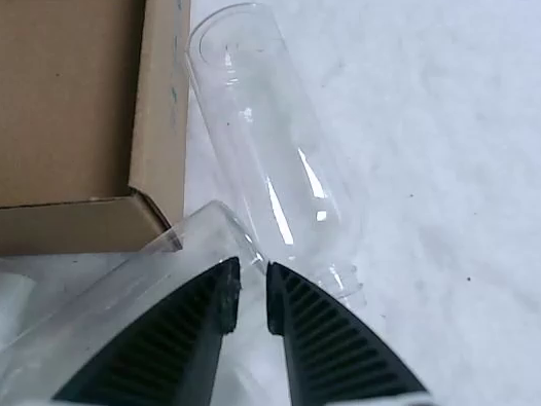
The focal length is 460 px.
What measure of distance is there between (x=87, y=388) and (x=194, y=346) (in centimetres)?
2.4

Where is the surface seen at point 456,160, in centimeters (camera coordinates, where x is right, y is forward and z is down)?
(7.6, 19.1, -1.7)

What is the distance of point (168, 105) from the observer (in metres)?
0.168

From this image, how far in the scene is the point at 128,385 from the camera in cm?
8.8

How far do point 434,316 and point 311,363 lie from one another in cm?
8.5

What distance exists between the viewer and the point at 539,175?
18.9 centimetres

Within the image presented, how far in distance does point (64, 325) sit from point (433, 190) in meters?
0.150

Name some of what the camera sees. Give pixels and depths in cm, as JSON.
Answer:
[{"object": "box wall", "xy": [161, 86], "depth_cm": 16.0}]

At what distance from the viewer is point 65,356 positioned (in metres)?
0.166

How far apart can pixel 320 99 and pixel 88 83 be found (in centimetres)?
9.9

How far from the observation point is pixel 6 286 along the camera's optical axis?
170mm

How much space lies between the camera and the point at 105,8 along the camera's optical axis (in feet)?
0.706

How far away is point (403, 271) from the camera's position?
171 mm

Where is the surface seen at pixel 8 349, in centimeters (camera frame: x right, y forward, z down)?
(-9.4, 16.6, 5.3)

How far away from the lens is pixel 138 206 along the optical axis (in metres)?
0.142
